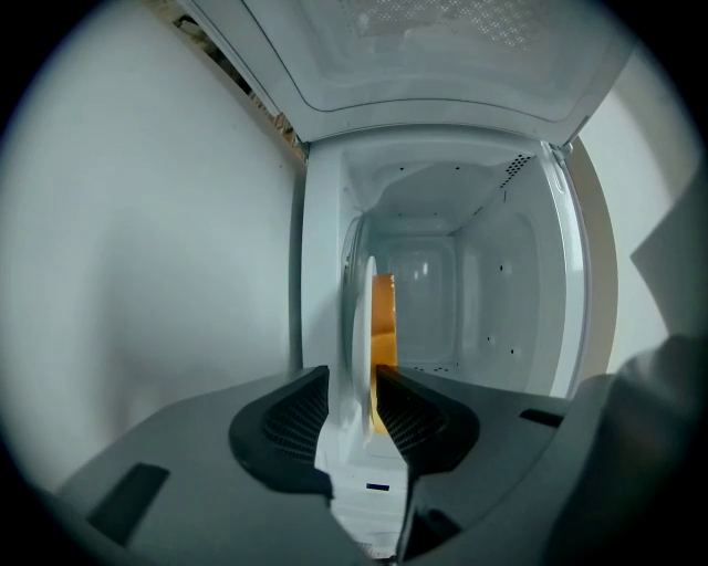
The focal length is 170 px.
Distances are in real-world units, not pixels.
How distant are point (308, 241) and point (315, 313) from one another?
0.179ft

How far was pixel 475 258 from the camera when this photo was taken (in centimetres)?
26.0

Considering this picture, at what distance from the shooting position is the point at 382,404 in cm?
9.3

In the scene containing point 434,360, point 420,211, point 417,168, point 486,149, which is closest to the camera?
point 486,149

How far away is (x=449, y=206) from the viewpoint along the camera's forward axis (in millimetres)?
226

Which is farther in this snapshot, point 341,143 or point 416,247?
point 416,247

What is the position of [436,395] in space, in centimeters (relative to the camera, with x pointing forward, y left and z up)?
(5.8, -3.5, -4.7)

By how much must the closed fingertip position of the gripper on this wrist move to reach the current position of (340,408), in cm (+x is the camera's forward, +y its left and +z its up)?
(0.3, 1.8, -4.4)

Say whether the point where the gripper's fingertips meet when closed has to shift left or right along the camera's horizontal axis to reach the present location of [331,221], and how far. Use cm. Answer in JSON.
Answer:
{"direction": "left", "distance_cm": 2.4}

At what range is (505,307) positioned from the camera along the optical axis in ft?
0.603

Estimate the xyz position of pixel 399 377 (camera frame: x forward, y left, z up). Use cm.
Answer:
(8.1, -2.5, -5.0)

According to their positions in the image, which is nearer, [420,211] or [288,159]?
[288,159]

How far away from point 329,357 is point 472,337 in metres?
0.284

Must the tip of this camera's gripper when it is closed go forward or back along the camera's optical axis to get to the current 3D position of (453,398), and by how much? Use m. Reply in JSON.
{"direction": "back", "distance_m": 0.057}

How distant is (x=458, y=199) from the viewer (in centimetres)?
20.1

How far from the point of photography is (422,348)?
0.348m

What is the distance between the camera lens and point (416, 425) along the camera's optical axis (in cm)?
6.2

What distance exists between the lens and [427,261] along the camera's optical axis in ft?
1.144

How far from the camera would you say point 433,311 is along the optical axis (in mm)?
346

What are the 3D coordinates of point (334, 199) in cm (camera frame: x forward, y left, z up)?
(12.0, 1.4, 6.5)

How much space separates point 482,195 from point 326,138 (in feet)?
0.650

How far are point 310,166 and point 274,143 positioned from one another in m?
0.034

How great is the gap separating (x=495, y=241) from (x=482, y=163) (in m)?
0.131

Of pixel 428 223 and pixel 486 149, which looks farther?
pixel 428 223

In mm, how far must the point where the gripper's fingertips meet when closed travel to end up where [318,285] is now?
63

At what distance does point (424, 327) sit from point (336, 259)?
1.015 feet

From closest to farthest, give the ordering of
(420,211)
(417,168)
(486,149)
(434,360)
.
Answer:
(486,149) → (417,168) → (420,211) → (434,360)
